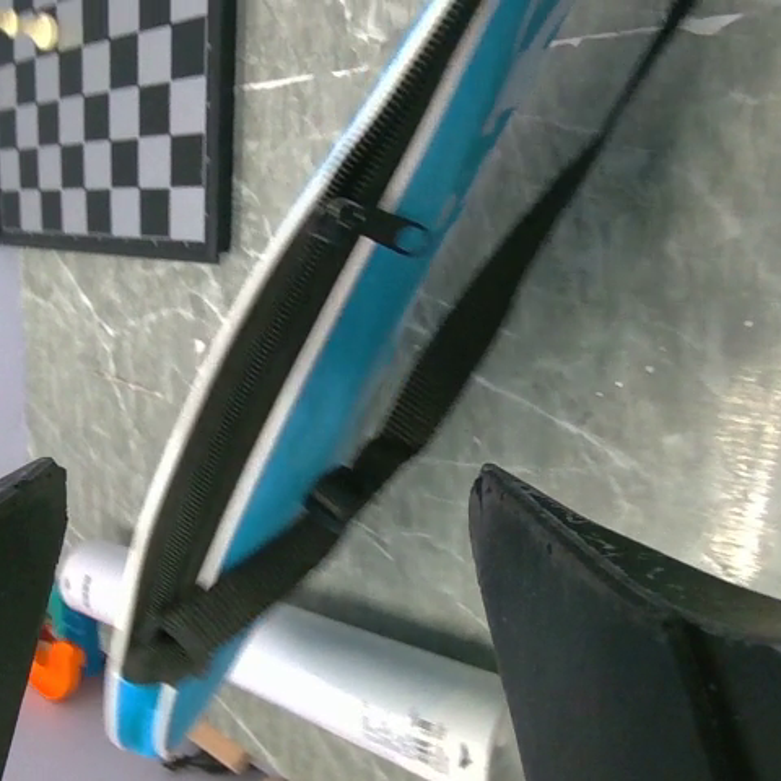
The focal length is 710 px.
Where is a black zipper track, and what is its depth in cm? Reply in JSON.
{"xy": [272, 334], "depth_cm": 19.0}
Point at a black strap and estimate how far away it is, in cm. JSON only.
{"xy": [220, 609], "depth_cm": 22.0}
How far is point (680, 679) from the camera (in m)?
0.069
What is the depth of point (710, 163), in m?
0.300
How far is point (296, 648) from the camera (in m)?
0.443
